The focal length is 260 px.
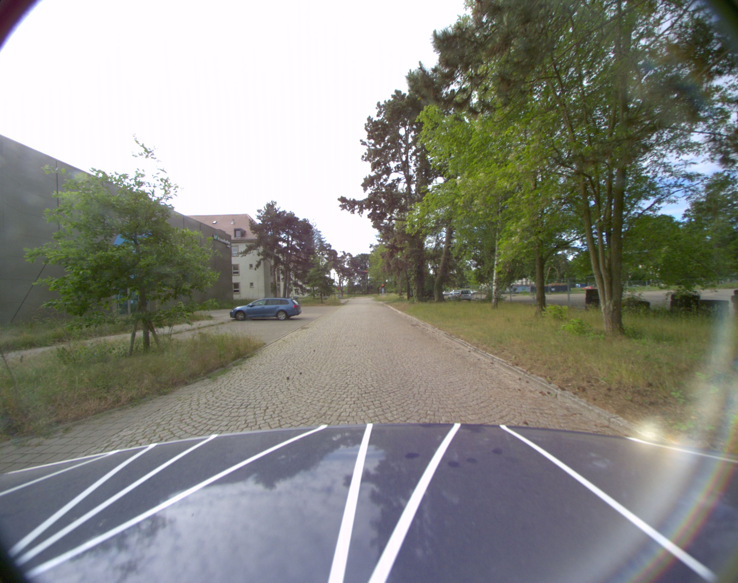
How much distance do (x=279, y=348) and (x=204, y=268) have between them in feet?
11.3

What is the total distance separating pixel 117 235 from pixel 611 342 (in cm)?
1175

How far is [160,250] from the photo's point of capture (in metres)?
7.05

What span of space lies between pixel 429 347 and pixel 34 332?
14.7 m

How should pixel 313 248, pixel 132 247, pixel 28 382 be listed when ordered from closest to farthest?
pixel 28 382 → pixel 132 247 → pixel 313 248

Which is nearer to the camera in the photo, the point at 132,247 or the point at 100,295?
the point at 100,295

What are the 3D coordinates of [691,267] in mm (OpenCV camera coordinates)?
(9865, -821, 7974)

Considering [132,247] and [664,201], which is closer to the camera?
[664,201]

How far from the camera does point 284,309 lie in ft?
55.4

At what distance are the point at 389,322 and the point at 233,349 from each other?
871 centimetres

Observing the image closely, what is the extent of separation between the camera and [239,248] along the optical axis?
48.1m

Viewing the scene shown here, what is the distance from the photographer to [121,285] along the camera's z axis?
664 centimetres

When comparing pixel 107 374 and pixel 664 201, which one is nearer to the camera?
pixel 107 374

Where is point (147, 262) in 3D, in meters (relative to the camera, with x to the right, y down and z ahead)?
(-5.57, -0.80, 6.47)

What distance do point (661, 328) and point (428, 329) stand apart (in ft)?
22.7

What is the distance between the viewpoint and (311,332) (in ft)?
40.3

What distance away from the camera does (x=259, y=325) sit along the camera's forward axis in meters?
14.9

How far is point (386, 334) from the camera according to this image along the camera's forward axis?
34.0ft

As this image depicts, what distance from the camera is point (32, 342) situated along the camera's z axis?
27.7 feet

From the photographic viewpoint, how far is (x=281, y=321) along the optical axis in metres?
16.9

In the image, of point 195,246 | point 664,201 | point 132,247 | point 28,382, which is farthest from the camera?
point 195,246

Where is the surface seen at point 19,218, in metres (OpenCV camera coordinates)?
(-18.76, -4.04, 13.85)

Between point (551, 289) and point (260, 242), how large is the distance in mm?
53809
